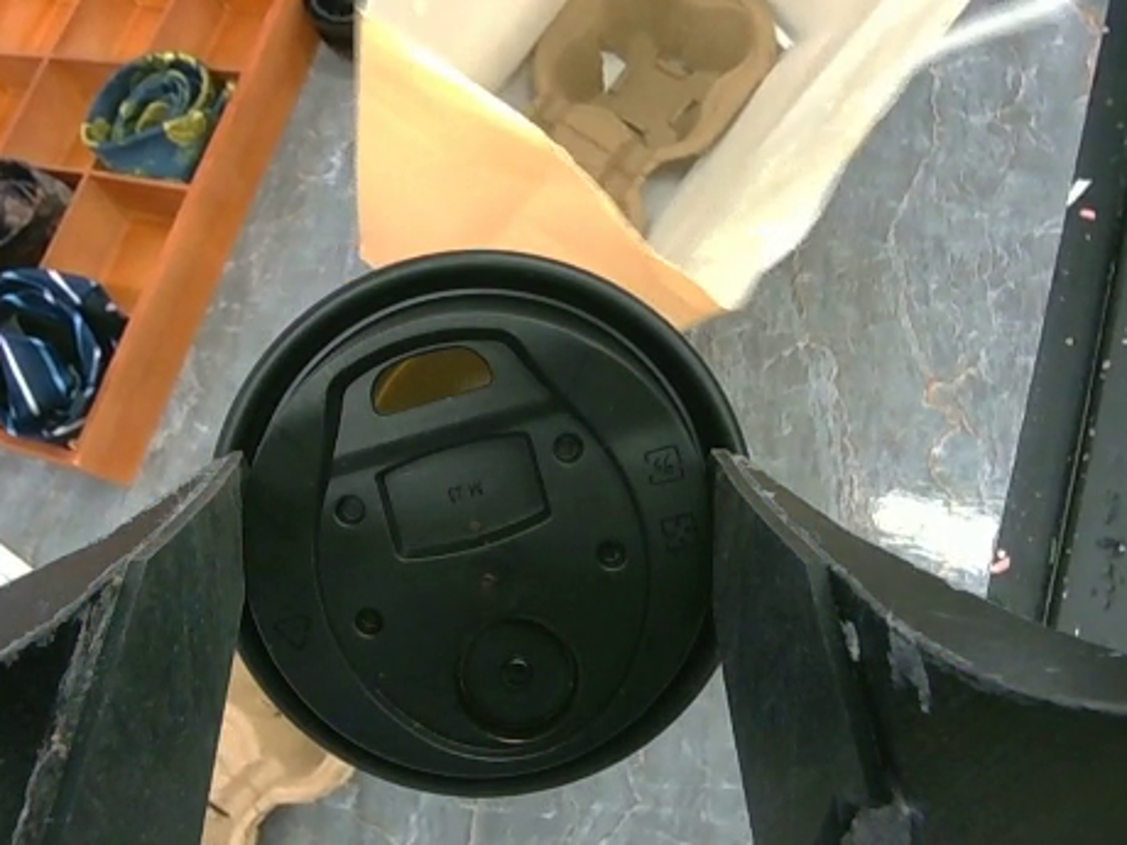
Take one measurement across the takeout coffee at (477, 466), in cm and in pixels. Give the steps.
Physical span ≈ 8.3 cm
Opposite edges: (438, 788), (503, 256)
Apparent span = √((503 - 438)² + (788 - 256)²) = 536 px
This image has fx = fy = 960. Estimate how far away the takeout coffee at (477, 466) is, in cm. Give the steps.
Depth = focal length × physical span / apparent span = 960 × 8.3 / 536 = 14.9 cm
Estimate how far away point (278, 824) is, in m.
0.457
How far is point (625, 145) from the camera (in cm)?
46.4
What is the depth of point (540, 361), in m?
0.144
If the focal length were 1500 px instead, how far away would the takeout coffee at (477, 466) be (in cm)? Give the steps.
Depth = focal length × physical span / apparent span = 1500 × 8.3 / 536 = 23.2 cm
